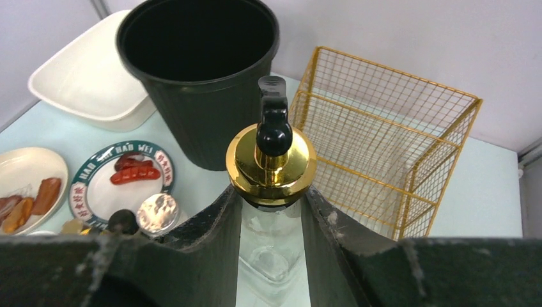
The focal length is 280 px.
The camera sees the spot at x=309, y=239 at a depth of 11.1 centimeters.
In this image, the depth of the spot at x=312, y=200 is roughly 11.3 centimeters.
Seen from the camera, the spot at x=528, y=60 lies at a depth of 49.7 centimeters.
The spot at x=245, y=72 sits 36.0 centimeters from the camera.
Looking at the spot at x=223, y=235 and the spot at x=342, y=153, the one further back is the spot at x=342, y=153.
The real-world distance between the spot at x=245, y=72 and the spot at x=528, y=60 is approximately 52.4 centimeters.
Measured from the camera, the spot at x=14, y=56 is 65.6 centimeters away.
